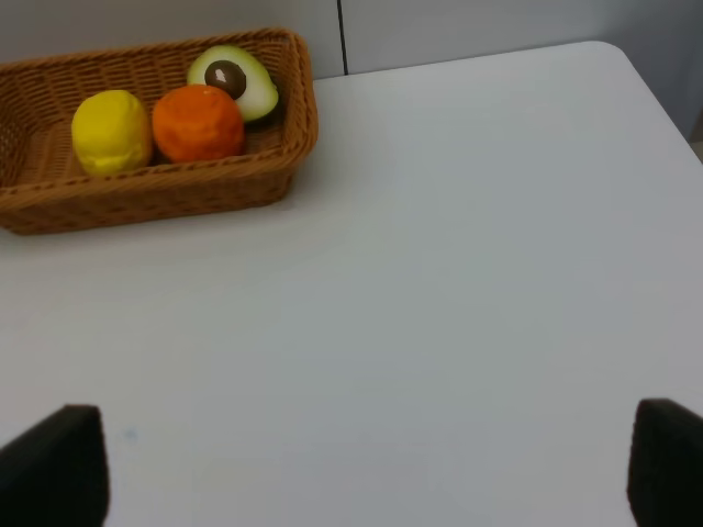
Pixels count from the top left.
- how far ahead along the gripper direction is the light basket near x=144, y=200
(in cm)
- 39.7 cm.
- left or right to line up w/ the light basket?
- Left.
